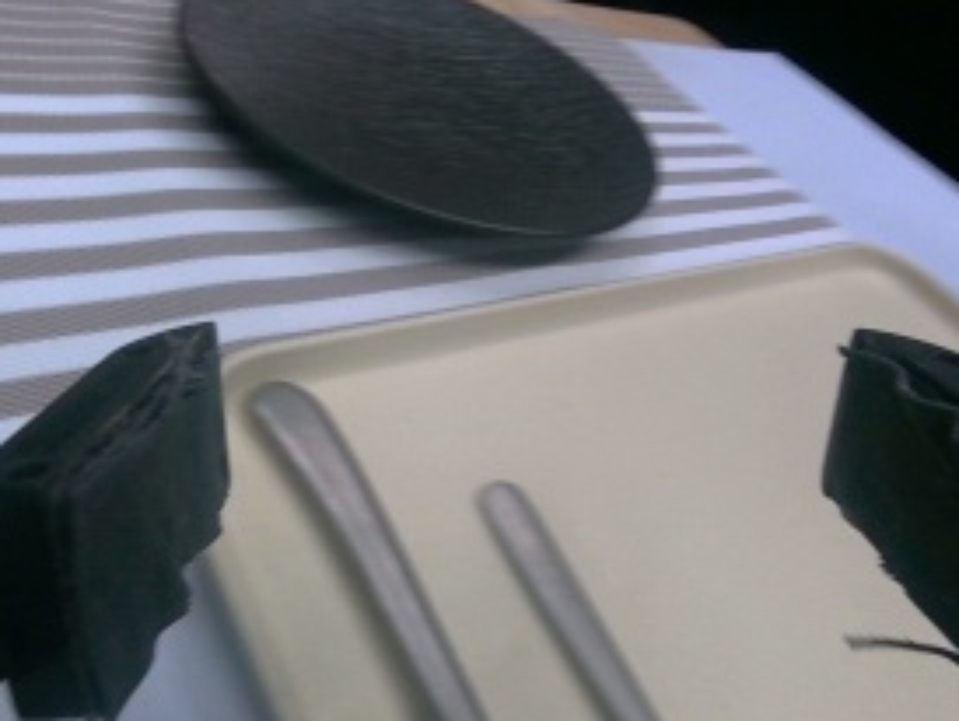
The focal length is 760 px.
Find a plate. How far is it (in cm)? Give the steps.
Position in the image: (372, 75)
Edges: (188, 1), (648, 198)
Span in the image = √((648 − 188)² + (198 − 1)²) = 500 px
Physical span ≈ 19.9 cm
Distance from the camera = focal length × physical span / span in the image = 760 × 19.9 / 500 = 30.2 cm
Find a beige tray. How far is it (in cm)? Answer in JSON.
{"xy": [635, 397], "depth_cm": 25.1}
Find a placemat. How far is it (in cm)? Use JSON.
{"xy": [29, 211], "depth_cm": 21.8}
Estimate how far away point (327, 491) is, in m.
0.180
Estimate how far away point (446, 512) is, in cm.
19.2
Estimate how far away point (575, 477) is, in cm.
21.6
